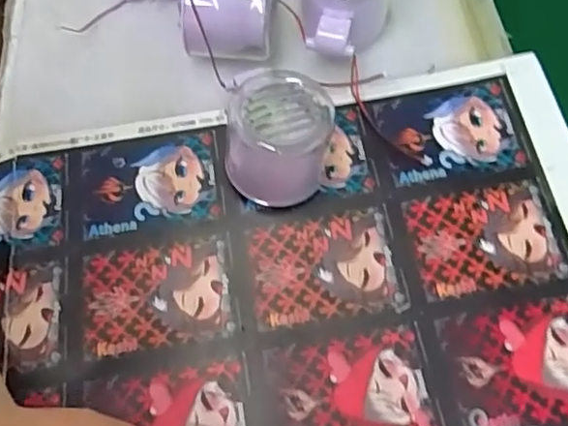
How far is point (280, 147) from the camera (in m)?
0.303
